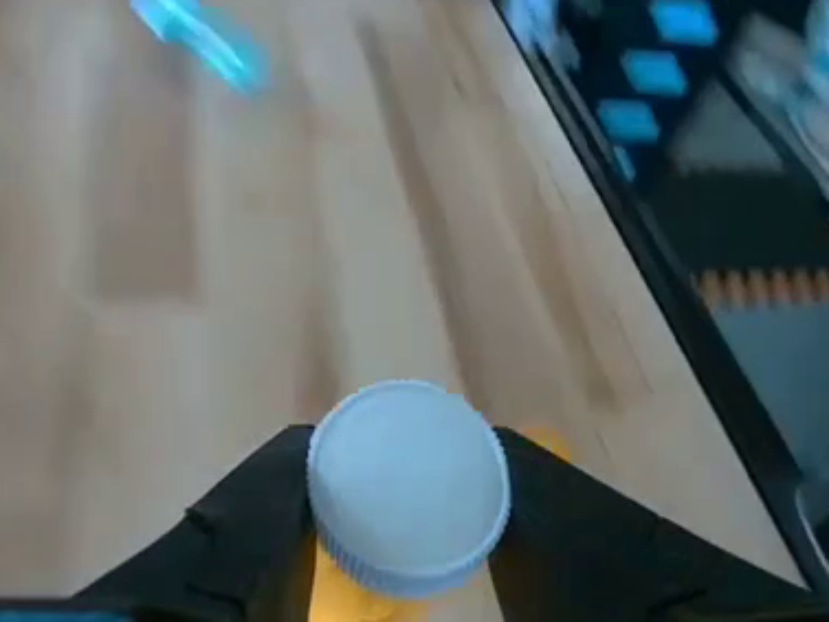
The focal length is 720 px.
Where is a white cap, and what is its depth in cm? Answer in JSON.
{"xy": [407, 460], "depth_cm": 9.0}
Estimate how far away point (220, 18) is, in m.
0.382
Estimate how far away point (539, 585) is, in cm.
8.1
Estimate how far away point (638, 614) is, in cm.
6.1
